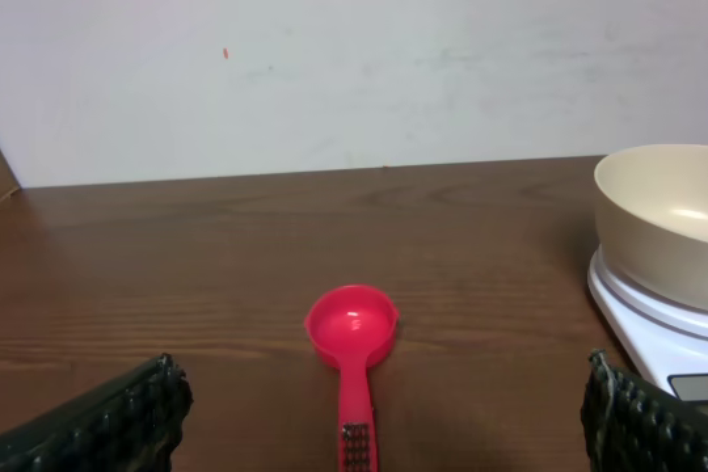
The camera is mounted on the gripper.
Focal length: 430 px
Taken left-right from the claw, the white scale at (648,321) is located 182 mm to the right.
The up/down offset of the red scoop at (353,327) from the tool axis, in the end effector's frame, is 136 mm down.
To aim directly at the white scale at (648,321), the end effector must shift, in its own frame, down.
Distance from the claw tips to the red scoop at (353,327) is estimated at 239 mm.
